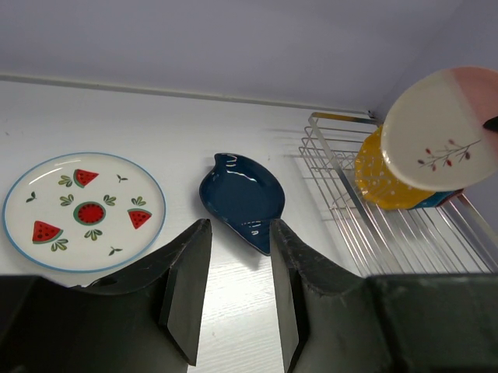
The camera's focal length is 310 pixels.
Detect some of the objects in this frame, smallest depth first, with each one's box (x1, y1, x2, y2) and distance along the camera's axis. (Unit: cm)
- blue plate: [199, 153, 285, 256], 54.6 cm
- blue plate: [412, 191, 455, 209], 60.6 cm
- yellow plate: [355, 127, 434, 210], 65.9 cm
- metal dish rack: [300, 113, 498, 276], 72.9 cm

